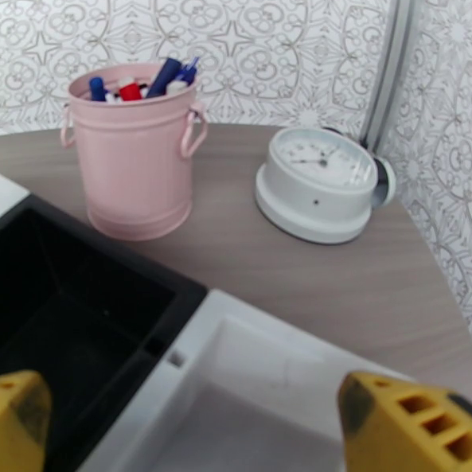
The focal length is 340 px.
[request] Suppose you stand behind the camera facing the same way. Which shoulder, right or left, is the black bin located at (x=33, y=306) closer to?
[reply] Left.
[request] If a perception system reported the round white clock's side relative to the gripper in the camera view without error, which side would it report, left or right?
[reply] Right.
